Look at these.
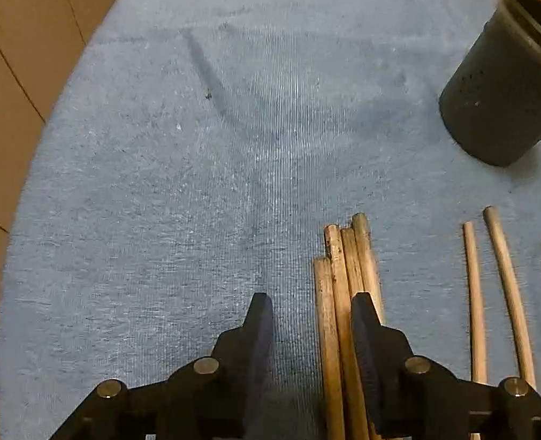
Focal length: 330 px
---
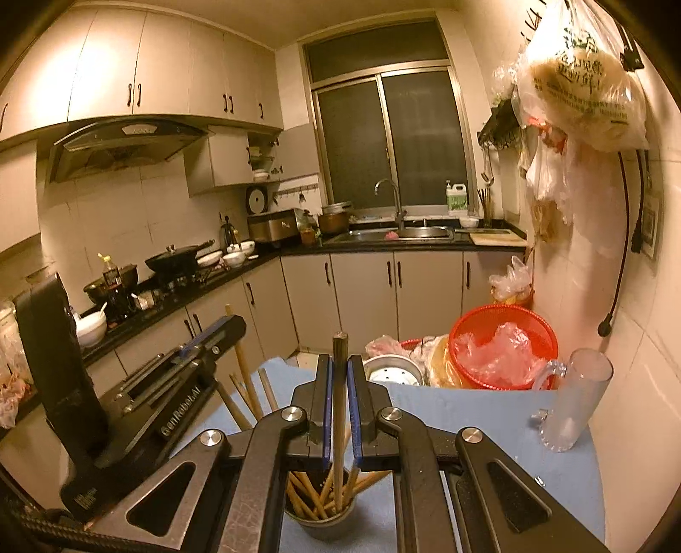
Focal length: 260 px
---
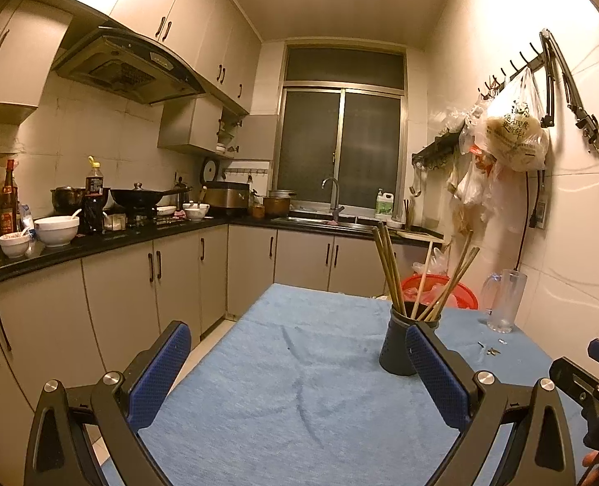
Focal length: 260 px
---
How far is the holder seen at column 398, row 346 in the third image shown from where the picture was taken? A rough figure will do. Roughly 0.33 m from the viewpoint.
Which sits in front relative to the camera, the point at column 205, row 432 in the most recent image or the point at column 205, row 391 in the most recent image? The point at column 205, row 432 in the most recent image is closest.
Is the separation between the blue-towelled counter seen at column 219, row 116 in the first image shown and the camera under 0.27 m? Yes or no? yes
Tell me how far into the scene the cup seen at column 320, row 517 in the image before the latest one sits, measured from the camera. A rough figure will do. 0.20 m from the camera.
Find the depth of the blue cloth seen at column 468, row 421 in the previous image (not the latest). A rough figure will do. The camera is 0.36 m from the blue cloth seen at column 468, row 421 in the previous image (not the latest).
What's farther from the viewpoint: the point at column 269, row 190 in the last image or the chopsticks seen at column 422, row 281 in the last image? The point at column 269, row 190 in the last image lies farther out.
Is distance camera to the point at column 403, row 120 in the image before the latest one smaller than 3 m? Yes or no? yes
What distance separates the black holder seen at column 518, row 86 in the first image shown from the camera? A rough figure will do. Depth: 0.13 m.
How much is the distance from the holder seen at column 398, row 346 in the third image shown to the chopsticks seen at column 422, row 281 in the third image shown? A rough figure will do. My estimate is 0.12 m.
